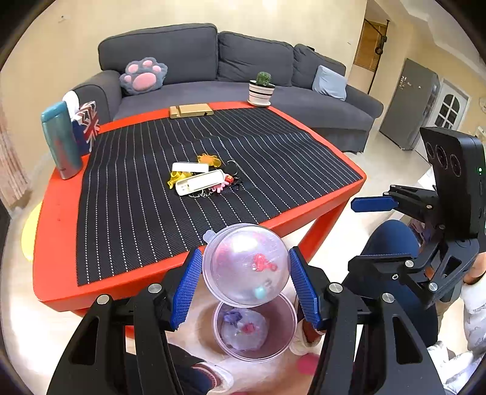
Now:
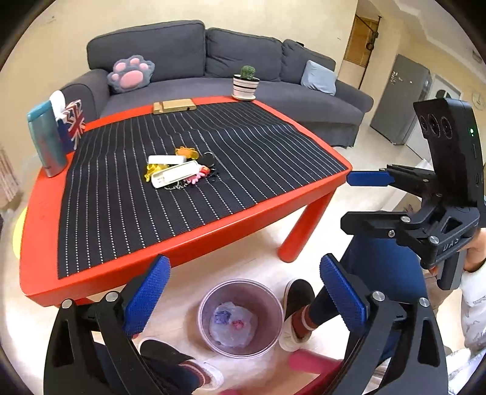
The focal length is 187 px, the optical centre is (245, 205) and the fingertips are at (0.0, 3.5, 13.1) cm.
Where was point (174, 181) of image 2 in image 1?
[199, 189]
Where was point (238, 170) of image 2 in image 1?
[261, 179]
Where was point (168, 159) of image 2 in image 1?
[192, 167]
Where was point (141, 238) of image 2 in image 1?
[168, 247]
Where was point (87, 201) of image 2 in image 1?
[107, 206]
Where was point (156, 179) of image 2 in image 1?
[180, 187]
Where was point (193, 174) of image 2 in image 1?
[218, 183]
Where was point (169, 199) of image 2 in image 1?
[195, 208]
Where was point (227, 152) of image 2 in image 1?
[249, 161]
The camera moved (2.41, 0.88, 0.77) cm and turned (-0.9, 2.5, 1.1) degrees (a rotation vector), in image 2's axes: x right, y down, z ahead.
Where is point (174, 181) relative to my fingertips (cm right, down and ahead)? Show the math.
In image 1: (199, 189)
Lens distortion: too large to triangulate
Estimated depth ≈ 25.8 cm
Right of the camera ≈ -10.3 cm
Down from the camera ≈ -3.6 cm
From the fingertips = (right, down, depth) - fingertips = (-10.3, -3.6, 25.8) - (0.0, 3.5, 13.1) = (-10.3, -7.1, 12.7) cm
Between the fingers? no
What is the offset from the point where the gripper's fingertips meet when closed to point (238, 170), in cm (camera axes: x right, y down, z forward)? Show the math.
In image 1: (261, 179)
Lens distortion: small
With the camera's turn undone = (261, 179) rotated by (0.9, -2.5, -1.1) degrees = (252, 176)
Shift in x = 252 - 238 = 14 px
Pixels from centre = 252 - 245 = 7 px
Depth = (focal length * move right - pixels from centre * move ahead) / shift = (187 * 2.41 - 7 * 0.77) / 14 = (450.67 - 5.39) / 14 = 445.28 / 14 = 31.8 cm
Right of the camera ≈ -1.1 cm
Down from the camera ≈ -6.1 cm
From the fingertips = (right, down, depth) - fingertips = (-1.1, -6.1, 31.8) - (0.0, 3.5, 13.1) = (-1.1, -9.6, 18.7) cm
Between the fingers? no
